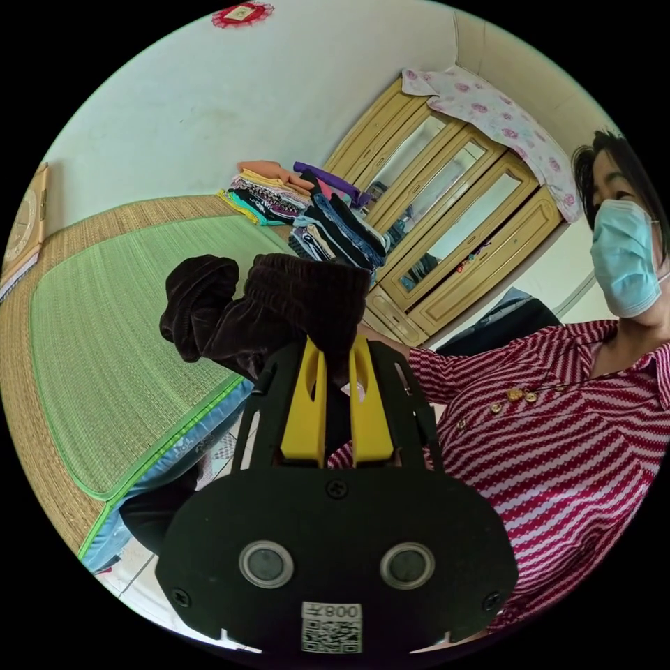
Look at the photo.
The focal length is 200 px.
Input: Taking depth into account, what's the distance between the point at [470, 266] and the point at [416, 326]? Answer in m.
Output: 0.67
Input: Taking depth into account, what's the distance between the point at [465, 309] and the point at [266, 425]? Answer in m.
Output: 1.73
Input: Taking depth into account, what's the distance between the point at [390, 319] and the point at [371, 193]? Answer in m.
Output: 1.08
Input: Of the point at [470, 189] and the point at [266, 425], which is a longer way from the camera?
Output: point at [470, 189]
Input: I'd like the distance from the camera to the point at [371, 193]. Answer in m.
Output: 1.29
